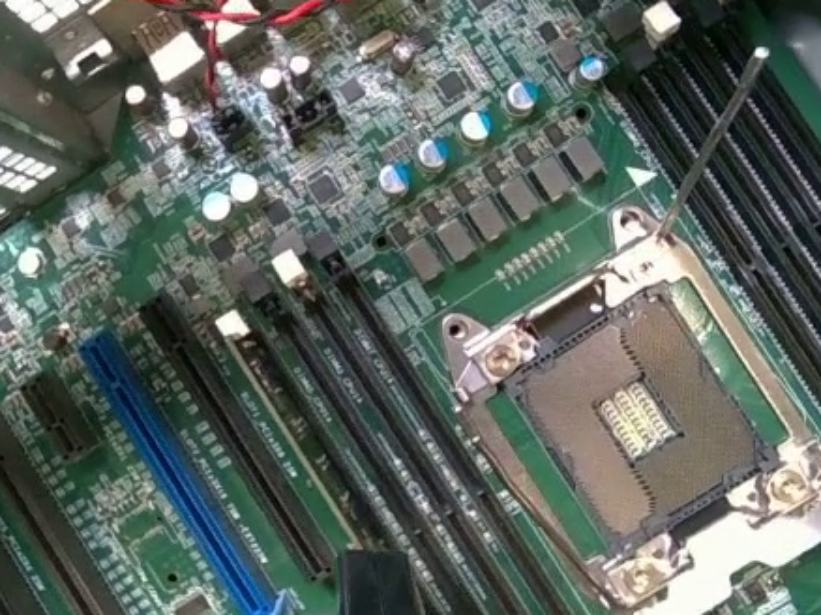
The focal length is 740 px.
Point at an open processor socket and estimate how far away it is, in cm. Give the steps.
Pixel: (632, 409)
Edges: (566, 477), (761, 351)
Span in pixels = sqrt((761 - 566)^2 + (477 - 351)^2) = 232 px
True span ≈ 6.4 cm
Depth = focal length * true span / span in pixels = 740 * 6.4 / 232 = 20.4 cm
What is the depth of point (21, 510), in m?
0.20
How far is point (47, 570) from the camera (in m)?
0.21
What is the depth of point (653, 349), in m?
0.20
